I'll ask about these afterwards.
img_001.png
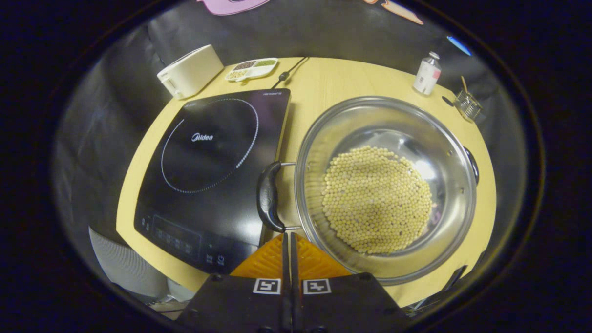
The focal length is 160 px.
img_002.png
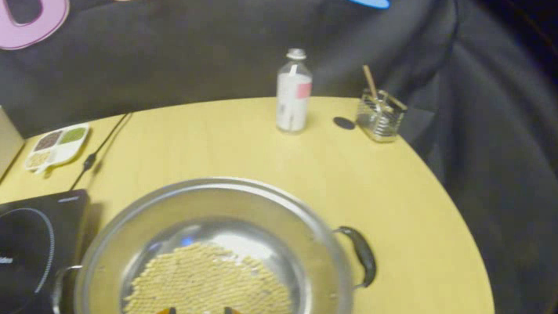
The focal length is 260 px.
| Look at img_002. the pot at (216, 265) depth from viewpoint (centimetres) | 27.3 |
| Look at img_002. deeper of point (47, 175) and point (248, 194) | point (47, 175) |
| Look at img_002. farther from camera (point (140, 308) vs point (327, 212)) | point (327, 212) |
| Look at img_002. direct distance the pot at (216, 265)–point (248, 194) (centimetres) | 10.8 |
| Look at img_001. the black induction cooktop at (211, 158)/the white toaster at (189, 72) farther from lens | white toaster |
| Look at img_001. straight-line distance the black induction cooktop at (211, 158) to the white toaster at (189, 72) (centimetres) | 37.4 |
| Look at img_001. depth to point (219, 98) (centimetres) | 25.9 |
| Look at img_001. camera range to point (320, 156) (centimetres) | 19.8 |
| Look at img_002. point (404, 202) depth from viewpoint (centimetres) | 41.5 |
